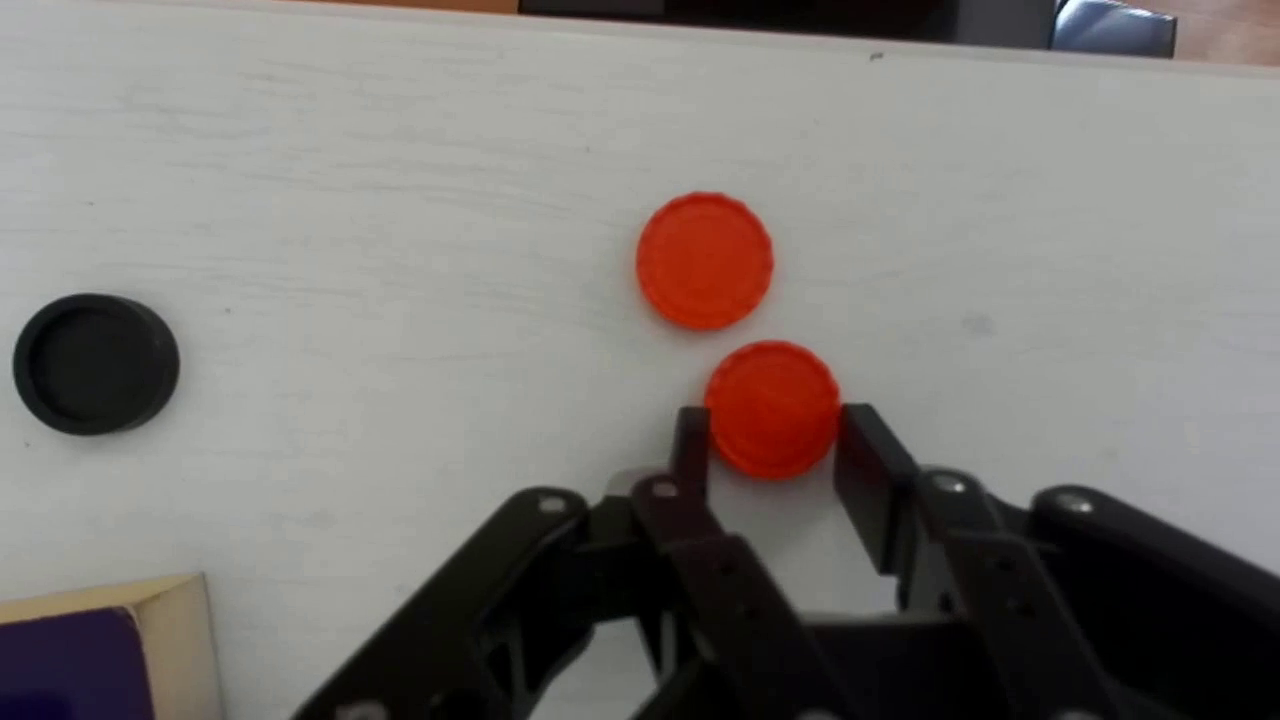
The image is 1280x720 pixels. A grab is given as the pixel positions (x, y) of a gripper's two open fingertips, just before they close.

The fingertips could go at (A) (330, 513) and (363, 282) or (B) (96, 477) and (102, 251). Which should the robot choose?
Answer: B

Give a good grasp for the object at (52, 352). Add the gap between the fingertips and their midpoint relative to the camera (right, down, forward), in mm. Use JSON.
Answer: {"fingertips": [[94, 482], [107, 247]], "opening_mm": 53, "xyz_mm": [-121, 0, 164]}

